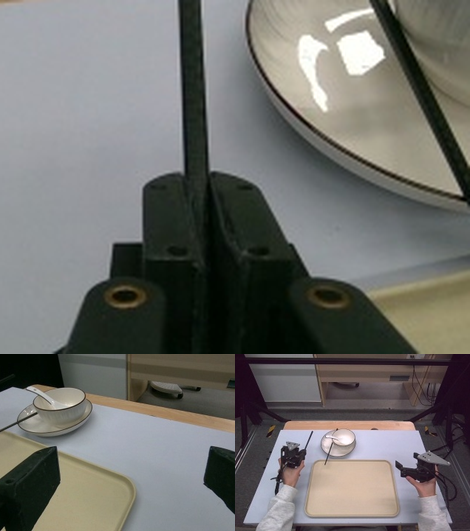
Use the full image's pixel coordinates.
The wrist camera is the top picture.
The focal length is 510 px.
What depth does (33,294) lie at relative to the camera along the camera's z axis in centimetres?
17.2

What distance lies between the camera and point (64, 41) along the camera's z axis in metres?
0.260

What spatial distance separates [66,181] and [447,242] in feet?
0.502

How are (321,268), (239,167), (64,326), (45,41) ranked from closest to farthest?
(64,326) < (321,268) < (239,167) < (45,41)

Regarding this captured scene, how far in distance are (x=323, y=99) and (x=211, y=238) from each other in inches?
6.41

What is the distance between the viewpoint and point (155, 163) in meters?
0.217

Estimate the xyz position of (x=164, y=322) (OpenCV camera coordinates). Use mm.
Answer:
(-9, 19, 65)

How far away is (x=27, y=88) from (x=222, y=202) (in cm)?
17.9

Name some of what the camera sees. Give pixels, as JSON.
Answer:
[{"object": "held chopstick", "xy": [192, 48]}]

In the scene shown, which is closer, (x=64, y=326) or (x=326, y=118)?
(x=64, y=326)

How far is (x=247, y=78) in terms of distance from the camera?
0.844ft

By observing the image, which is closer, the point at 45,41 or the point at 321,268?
the point at 321,268

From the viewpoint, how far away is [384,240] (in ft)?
0.684

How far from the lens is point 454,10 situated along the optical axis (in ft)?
0.654

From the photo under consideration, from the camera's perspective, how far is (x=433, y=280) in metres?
0.184

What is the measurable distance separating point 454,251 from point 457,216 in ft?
0.056

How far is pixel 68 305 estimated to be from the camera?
0.172 m

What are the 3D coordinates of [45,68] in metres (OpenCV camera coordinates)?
(-0.095, -0.054, 0.245)
